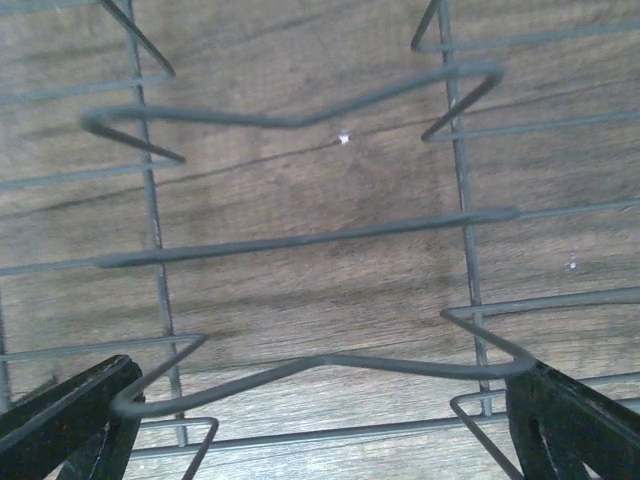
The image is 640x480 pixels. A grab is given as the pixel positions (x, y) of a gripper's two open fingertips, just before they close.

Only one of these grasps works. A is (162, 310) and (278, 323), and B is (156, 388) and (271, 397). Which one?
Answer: B

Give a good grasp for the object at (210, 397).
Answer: [[170, 400], [259, 379]]

